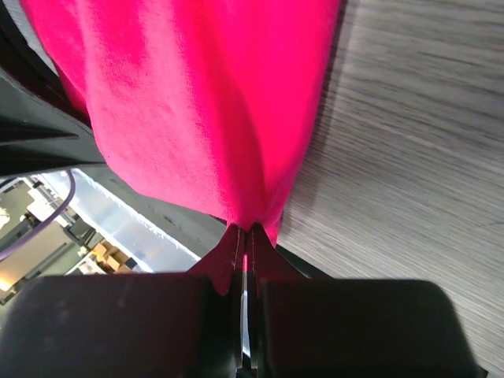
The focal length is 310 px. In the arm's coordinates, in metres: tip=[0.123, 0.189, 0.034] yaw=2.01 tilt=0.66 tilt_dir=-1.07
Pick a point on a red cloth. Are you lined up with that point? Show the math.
Red cloth: at (198, 90)
Where the gripper would land if lowered straight down: (276, 194)
Offset right in the image ≈ -0.022 m
Offset up in the image ≈ 0.066 m
Image right, in the arm's axes = (cos(yaw), sin(yaw)) = (cos(2.01), sin(2.01)) = (-0.425, 0.905)
Image up, in the arm's axes = (-sin(yaw), cos(yaw)) = (-0.905, -0.425)
Move = offset right · image right + offset up · image up = -0.022 · (-0.425, 0.905) + 0.066 · (-0.905, -0.425) = (-0.050, -0.048) m
Target = tip + move = (0.123, 0.189) + (-0.050, -0.048) = (0.073, 0.141) m
Length of the move = √((-0.050)² + (-0.048)²) = 0.069 m
Lined up (within 0.02 m)? 0.069 ≥ 0.02, so no
